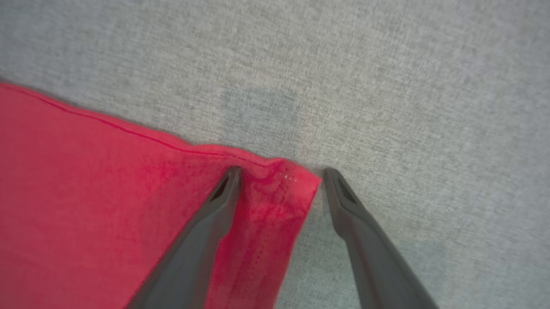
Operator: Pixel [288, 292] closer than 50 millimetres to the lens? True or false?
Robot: false
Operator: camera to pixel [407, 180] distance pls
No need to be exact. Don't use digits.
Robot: ninety-eight millimetres
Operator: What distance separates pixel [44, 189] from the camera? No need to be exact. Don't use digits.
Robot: ninety-four millimetres
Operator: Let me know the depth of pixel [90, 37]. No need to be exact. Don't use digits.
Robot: eighty-six millimetres
